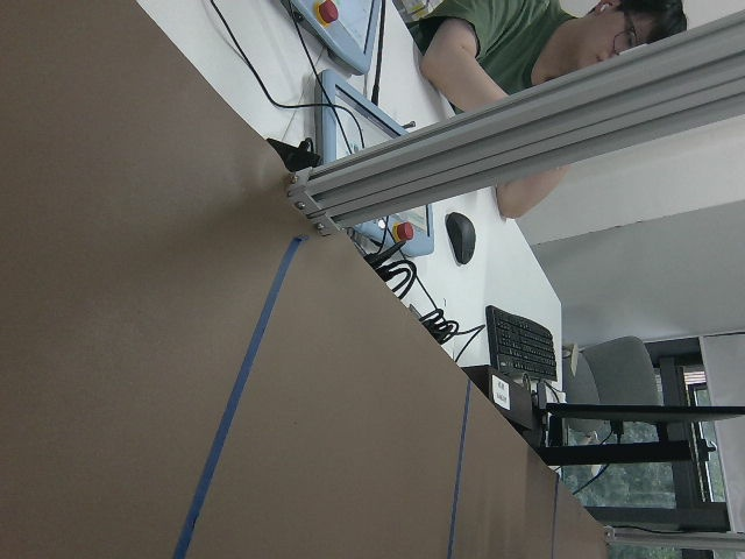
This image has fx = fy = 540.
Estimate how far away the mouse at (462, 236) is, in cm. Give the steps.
True size ≈ 10.2 cm
Edges: (455, 213), (470, 259)
Size in the image = √((470 - 455)² + (259 - 213)²) = 48 px
Distance = focal length · true size / size in the image = 540 · 10.2 / 48 = 114.8 cm
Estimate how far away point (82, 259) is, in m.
0.346
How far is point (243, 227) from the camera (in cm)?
47.1
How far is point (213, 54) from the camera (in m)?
0.629
